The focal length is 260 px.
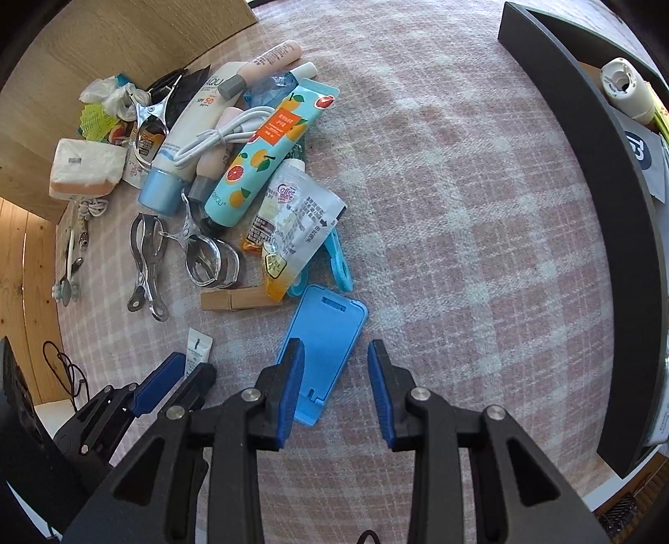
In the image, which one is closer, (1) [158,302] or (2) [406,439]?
(2) [406,439]

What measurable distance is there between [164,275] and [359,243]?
0.15 meters

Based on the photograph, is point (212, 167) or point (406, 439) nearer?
point (406, 439)

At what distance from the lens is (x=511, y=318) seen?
114mm

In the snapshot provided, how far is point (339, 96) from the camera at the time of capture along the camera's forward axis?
0.14 m

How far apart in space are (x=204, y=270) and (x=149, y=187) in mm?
81

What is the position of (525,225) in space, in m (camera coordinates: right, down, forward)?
(0.106, -0.030, 0.112)

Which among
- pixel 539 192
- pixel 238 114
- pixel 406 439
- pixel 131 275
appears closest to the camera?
pixel 406 439

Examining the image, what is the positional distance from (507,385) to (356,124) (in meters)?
0.18

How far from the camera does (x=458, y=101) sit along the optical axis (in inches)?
4.79

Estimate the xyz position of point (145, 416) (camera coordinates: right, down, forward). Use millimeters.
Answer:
(-196, 142, 183)

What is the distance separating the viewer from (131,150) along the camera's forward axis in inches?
6.72

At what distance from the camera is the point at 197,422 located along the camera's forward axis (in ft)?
0.22

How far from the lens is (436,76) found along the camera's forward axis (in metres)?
0.12

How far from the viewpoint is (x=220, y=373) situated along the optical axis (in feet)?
0.51

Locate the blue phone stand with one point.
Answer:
[324, 343]

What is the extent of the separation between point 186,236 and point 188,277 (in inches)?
1.32

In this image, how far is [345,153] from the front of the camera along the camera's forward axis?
0.454ft
